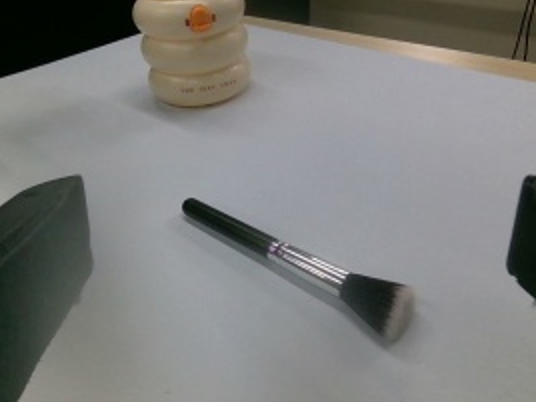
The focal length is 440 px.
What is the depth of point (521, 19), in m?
1.292
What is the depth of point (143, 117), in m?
0.407
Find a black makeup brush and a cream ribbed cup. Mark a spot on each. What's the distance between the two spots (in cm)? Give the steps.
Black makeup brush: pixel (379, 299), depth ~ 18.7 cm
Cream ribbed cup: pixel (191, 27), depth ~ 36.3 cm
Gap in the image plane ~ 20.4 cm
Depth gap = 36.3 - 18.7 = 17.6 cm
Straight-line distance = sqrt(gap in the image plane**2 + depth gap**2) = sqrt(20.4**2 + 17.6**2) = 26.9 cm
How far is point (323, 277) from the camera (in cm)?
21.0
